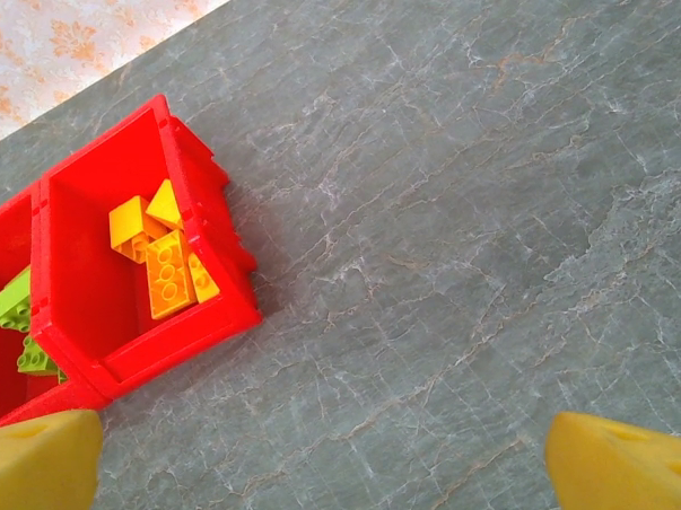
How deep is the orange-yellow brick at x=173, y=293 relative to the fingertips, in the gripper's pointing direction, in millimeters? Roughly 207 mm.
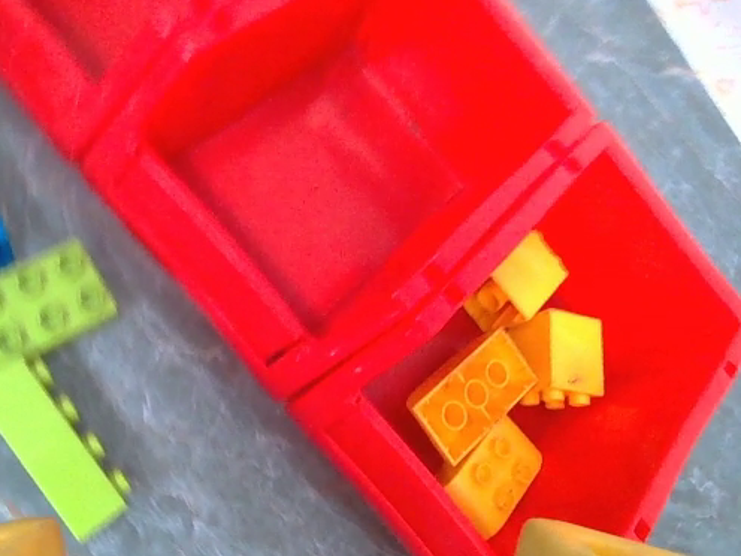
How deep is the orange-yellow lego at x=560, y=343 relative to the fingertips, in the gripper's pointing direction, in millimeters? Roughly 176 mm.
